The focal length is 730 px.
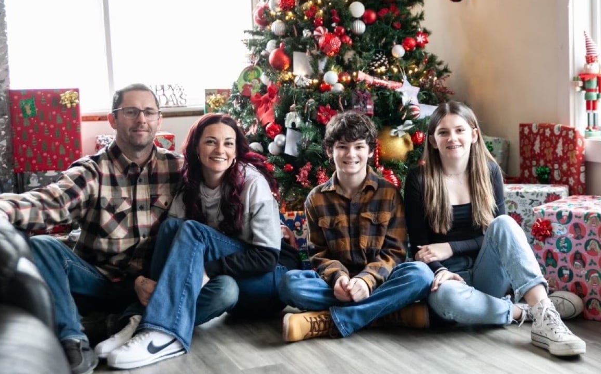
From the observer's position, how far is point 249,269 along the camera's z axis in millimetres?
2528

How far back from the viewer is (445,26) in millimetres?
4380

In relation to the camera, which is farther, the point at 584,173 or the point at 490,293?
the point at 584,173

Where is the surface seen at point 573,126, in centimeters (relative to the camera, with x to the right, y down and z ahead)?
(125, -28, 335)

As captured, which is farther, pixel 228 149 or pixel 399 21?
pixel 399 21

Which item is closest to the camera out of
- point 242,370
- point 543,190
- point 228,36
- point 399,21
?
point 242,370

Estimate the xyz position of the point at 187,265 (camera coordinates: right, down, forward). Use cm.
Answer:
(-37, 26, 240)

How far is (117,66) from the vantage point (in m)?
5.13

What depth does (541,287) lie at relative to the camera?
2.35m

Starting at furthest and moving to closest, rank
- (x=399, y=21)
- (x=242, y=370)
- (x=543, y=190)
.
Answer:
(x=399, y=21) > (x=543, y=190) > (x=242, y=370)

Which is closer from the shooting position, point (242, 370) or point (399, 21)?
point (242, 370)

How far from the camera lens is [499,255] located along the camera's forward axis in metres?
2.43

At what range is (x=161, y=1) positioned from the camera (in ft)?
17.2

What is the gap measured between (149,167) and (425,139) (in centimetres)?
99

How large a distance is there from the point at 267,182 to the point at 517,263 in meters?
0.91

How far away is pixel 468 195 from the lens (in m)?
2.62

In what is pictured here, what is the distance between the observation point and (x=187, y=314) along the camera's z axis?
7.83 ft

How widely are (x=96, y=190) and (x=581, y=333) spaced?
172 cm

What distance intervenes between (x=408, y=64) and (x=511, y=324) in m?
1.60

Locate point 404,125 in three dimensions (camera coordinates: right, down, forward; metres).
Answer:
(0.51, -0.30, 3.60)

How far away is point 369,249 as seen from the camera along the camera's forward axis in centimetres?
258

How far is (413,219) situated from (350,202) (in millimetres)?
233

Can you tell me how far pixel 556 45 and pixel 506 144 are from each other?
0.59 m
